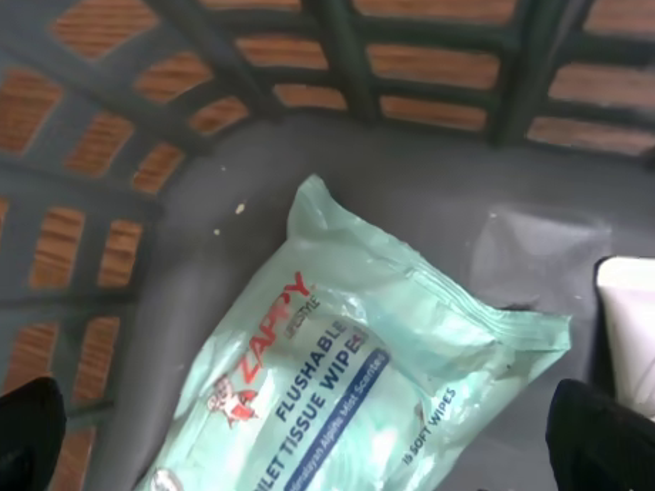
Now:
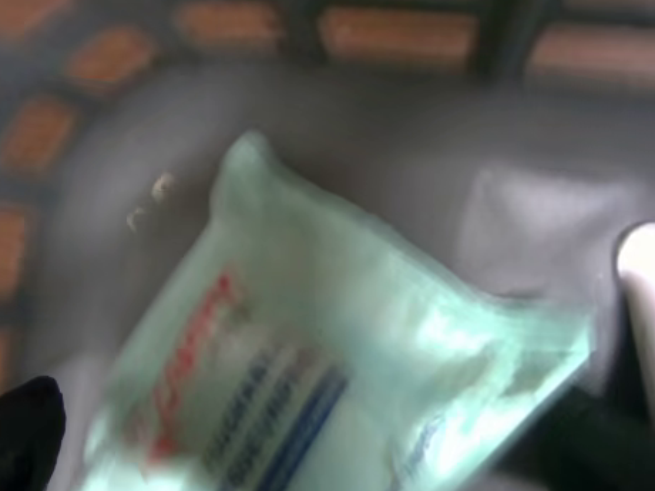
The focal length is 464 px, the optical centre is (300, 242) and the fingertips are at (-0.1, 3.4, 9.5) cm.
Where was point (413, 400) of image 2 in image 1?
[434, 379]
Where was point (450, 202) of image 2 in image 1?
[465, 233]
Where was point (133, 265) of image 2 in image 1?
[216, 268]
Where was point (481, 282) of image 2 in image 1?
[486, 296]
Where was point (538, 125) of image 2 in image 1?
[535, 178]
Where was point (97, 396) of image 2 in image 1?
[192, 361]
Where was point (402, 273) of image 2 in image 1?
[426, 287]
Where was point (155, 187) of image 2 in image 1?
[238, 207]
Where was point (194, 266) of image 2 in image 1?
[275, 268]
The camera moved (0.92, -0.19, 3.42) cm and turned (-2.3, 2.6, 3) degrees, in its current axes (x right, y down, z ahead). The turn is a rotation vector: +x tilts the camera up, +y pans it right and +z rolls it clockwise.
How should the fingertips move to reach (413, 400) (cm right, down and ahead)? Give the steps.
Same point in image 1: (434, 379)
Lens distortion: small
Without the rotation = (434, 379) rotated by (2.3, -2.6, -3) degrees = (417, 351)
Disparity in y = 351 - 400 = -49 px
Pixels from centre = 351 - 242 = 109 px
Depth = (focal length · move down - pixels from centre · move ahead) / disparity = (464 · (-0.19) - 109 · 3.42) / (-49) = (-88.16 - 372.78) / (-49) = -460.94 / (-49) = 9.4 cm
Right of the camera = (x - centre x) · depth / focal length = (413 - 300) · 9.4 / 464 = 2.3 cm
Down from the camera = (y - centre y) · depth / focal length = (400 - 242) · 9.4 / 464 = 3.2 cm
Offset = (right, down, depth) - fingertips = (2.3, 3.2, 9.4) - (-0.1, 3.4, 9.5) = (2.4, -0.2, -0.1) cm
Between the fingers? maybe
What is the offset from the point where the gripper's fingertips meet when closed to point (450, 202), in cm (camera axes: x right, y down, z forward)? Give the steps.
Same point in image 1: (465, 233)
Lens distortion: small
Without the rotation = (465, 233) rotated by (2.3, -2.6, -3) degrees = (441, 207)
Disparity in x = 441 - 450 = -9 px, too small to triangulate
Depth ≈ 10.3 cm
Right of the camera = (x - centre x) · depth / focal length = (450 - 300) · 10.3 / 464 = 3.3 cm
Down from the camera = (y - centre y) · depth / focal length = (202 - 242) · 10.3 / 464 = -0.9 cm
Offset = (right, down, depth) - fingertips = (3.3, -0.9, 10.3) - (-0.1, 3.4, 9.5) = (3.4, -4.3, 0.8) cm
Between the fingers? no
